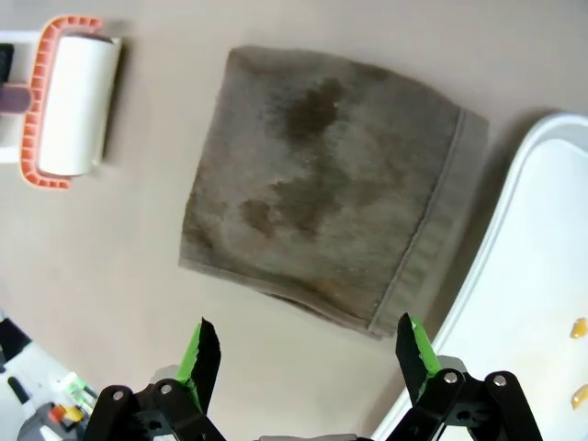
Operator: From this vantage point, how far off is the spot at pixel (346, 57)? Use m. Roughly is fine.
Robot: Looks like 0.19 m.
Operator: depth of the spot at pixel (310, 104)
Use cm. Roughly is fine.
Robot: It's 19 cm away.
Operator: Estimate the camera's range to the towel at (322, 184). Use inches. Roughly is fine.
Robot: About 8 in.
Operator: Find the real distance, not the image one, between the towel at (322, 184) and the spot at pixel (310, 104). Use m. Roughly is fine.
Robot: I get 0.05 m.
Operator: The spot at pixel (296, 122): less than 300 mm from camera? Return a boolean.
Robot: True
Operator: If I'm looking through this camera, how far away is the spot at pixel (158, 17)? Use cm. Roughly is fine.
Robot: The spot at pixel (158, 17) sits about 21 cm away.
